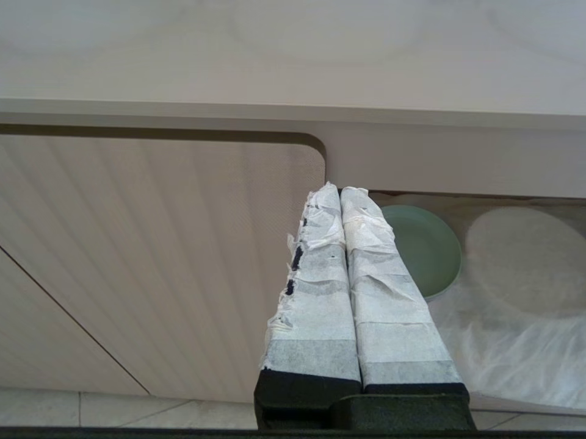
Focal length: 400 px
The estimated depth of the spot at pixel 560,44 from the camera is 367 millimeters.
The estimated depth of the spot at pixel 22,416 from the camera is 1016 millimeters.
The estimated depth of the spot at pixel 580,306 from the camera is 656 millimeters.
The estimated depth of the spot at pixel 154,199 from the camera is 400 millimeters.
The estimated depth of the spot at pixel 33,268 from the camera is 525 millimeters.
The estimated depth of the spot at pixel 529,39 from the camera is 372 millimeters.
